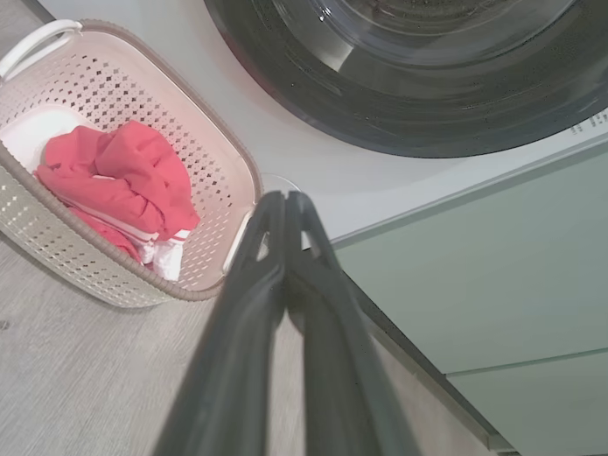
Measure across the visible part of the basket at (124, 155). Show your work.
Real size ≈ 26.2 cm
Opposite edges: (44, 262), (180, 82)
Apparent size = √((180 − 44)² + (262 − 82)²) = 226 px
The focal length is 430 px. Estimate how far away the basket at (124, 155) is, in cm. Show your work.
Depth = focal length × real size ÷ apparent size = 430 × 26.2 ÷ 226 = 49.8 cm
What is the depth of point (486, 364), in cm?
85.5
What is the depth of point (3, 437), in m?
0.386
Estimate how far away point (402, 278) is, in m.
0.749
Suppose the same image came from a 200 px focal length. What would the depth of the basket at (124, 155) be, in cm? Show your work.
Depth = focal length × real size ÷ apparent size = 200 × 26.2 ÷ 226 = 23.2 cm
